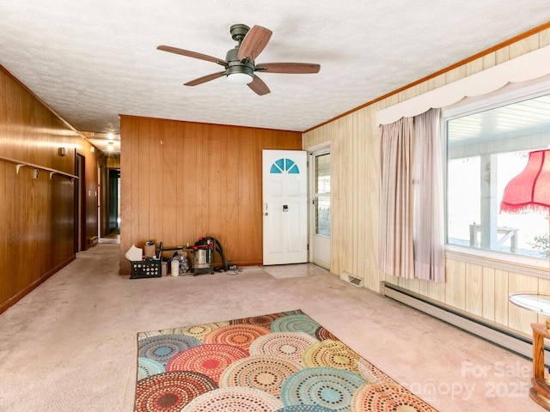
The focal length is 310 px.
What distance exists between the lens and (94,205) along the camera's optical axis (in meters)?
8.35

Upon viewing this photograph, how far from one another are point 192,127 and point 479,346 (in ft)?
15.5

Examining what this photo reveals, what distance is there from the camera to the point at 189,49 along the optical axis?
2.70 metres

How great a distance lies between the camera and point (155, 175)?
5.02 meters

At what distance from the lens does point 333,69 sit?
3.06 metres

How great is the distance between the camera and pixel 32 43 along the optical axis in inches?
102

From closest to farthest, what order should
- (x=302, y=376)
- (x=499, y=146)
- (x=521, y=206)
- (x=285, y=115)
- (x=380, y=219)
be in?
(x=521, y=206) < (x=302, y=376) < (x=499, y=146) < (x=380, y=219) < (x=285, y=115)

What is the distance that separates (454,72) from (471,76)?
0.85 ft

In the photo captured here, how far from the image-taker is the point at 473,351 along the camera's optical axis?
7.92 feet

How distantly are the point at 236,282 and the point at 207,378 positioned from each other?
93.8 inches

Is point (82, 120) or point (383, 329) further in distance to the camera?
point (82, 120)

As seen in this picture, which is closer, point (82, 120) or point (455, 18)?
point (455, 18)

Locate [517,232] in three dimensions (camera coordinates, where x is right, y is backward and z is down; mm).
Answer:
(1962, -2523, 212)

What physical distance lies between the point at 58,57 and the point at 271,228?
12.3 feet

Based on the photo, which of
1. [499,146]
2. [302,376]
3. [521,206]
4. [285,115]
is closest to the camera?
[521,206]

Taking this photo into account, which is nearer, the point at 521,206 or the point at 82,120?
the point at 521,206

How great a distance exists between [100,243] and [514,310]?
8971 mm

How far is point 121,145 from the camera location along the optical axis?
4.81 m

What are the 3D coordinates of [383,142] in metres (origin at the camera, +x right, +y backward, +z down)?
(1.30, -3.74, -0.77)

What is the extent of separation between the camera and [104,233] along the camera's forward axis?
9.87 m

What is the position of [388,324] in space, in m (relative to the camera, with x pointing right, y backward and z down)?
(1.07, -2.94, 1.11)

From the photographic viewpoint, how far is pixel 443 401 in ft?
6.00

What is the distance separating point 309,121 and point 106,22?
10.9ft
